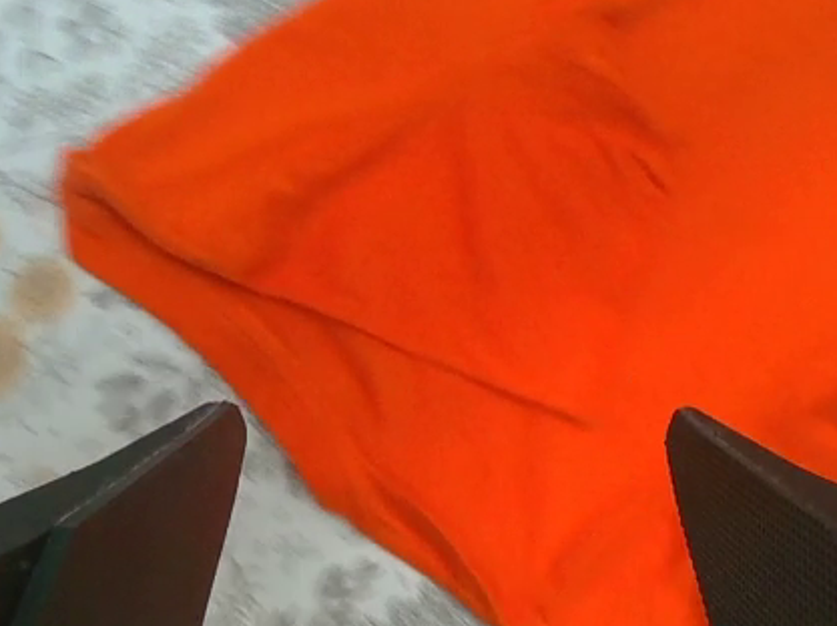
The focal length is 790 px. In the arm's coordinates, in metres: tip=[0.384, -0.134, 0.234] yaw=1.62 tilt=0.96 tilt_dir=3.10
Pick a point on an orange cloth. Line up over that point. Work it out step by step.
Orange cloth: pixel (697, 119)
Going straight down, the gripper lands at: (395, 399)
Gap right in the picture ≈ 0.147 m
Gap up in the picture ≈ 0.138 m
Picture right, in the arm's axes = (cos(yaw), sin(yaw)) = (cos(1.62), sin(1.62)) = (-0.049, 0.999)
Picture up, in the arm's axes = (-sin(yaw), cos(yaw)) = (-0.999, -0.049)
Move = gap right × picture right + gap up × picture up = 0.147 × (-0.049, 0.999) + 0.138 × (-0.999, -0.049) = (-0.145, 0.140) m
Target = tip + move = (0.384, -0.134) + (-0.145, 0.140) = (0.239, 0.006) m
Length of the move = √((-0.145)² + 0.140²) = 0.202 m
Lined up to begin with (within 0.02 m)? 0.202 ≥ 0.02, so no
